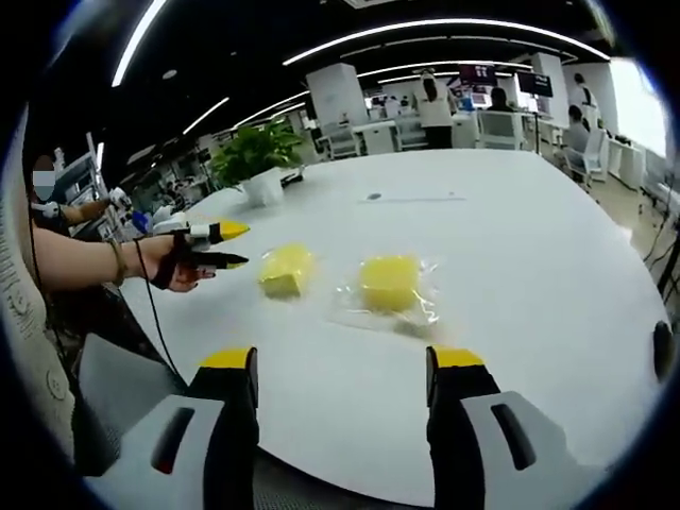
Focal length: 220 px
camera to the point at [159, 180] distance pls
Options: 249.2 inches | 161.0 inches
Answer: 161.0 inches
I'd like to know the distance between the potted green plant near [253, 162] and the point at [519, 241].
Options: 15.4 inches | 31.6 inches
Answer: 31.6 inches
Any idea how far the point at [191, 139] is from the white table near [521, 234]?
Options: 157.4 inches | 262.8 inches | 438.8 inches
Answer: 262.8 inches
